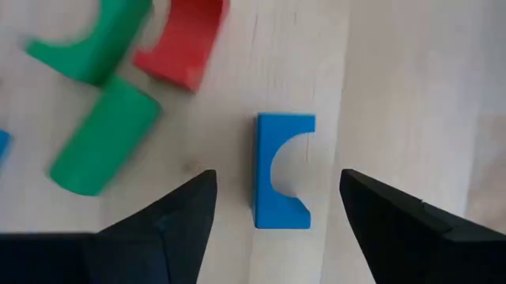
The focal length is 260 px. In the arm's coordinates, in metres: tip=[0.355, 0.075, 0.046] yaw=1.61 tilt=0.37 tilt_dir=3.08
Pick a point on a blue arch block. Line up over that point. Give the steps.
Blue arch block: at (264, 170)
Where the gripper would land: (271, 177)
Error right in the image ≈ -0.004 m
Error up in the image ≈ 0.003 m
Image right, in the arm's axes = (cos(yaw), sin(yaw)) = (cos(1.61), sin(1.61)) = (-0.039, 0.999)
Image up, in the arm's axes = (-sin(yaw), cos(yaw)) = (-0.999, -0.039)
Move = error right × image right + error up × image up = -0.004 × (-0.039, 0.999) + 0.003 × (-0.999, -0.039) = (-0.003, -0.004) m
New position = tip + move = (0.355, 0.075) + (-0.003, -0.004) = (0.352, 0.071) m
Length of the move = √((-0.003)² + (-0.004)²) = 0.005 m
Already lined up (within 0.02 m)? 0.005 < 0.02, so yes
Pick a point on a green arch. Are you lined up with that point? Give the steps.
Green arch: at (87, 43)
Where the gripper would land: (271, 177)
Error right in the image ≈ -0.089 m
Error up in the image ≈ 0.066 m
Image right, in the arm's axes = (cos(yaw), sin(yaw)) = (cos(1.61), sin(1.61)) = (-0.039, 0.999)
Image up, in the arm's axes = (-sin(yaw), cos(yaw)) = (-0.999, -0.039)
Move = error right × image right + error up × image up = -0.089 × (-0.039, 0.999) + 0.066 × (-0.999, -0.039) = (-0.062, -0.091) m
New position = tip + move = (0.355, 0.075) + (-0.062, -0.091) = (0.293, -0.016) m
Length of the move = √((-0.062)² + (-0.091)²) = 0.110 m
Lined up (within 0.02 m)? 0.110 ≥ 0.02, so no
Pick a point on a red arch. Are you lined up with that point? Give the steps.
Red arch: at (183, 43)
Where the gripper would land: (271, 177)
Error right in the image ≈ -0.046 m
Error up in the image ≈ 0.070 m
Image right, in the arm's axes = (cos(yaw), sin(yaw)) = (cos(1.61), sin(1.61)) = (-0.039, 0.999)
Image up, in the arm's axes = (-sin(yaw), cos(yaw)) = (-0.999, -0.039)
Move = error right × image right + error up × image up = -0.046 × (-0.039, 0.999) + 0.070 × (-0.999, -0.039) = (-0.068, -0.049) m
New position = tip + move = (0.355, 0.075) + (-0.068, -0.049) = (0.287, 0.026) m
Length of the move = √((-0.068)² + (-0.049)²) = 0.084 m
Lined up (within 0.02 m)? 0.084 ≥ 0.02, so no
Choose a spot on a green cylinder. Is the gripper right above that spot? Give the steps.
Green cylinder: at (103, 146)
Where the gripper would land: (271, 177)
Error right in the image ≈ -0.083 m
Error up in the image ≈ 0.016 m
Image right, in the arm's axes = (cos(yaw), sin(yaw)) = (cos(1.61), sin(1.61)) = (-0.039, 0.999)
Image up, in the arm's axes = (-sin(yaw), cos(yaw)) = (-0.999, -0.039)
Move = error right × image right + error up × image up = -0.083 × (-0.039, 0.999) + 0.016 × (-0.999, -0.039) = (-0.013, -0.084) m
New position = tip + move = (0.355, 0.075) + (-0.013, -0.084) = (0.342, -0.009) m
Length of the move = √((-0.013)² + (-0.084)²) = 0.085 m
Lined up (within 0.02 m)? 0.085 ≥ 0.02, so no
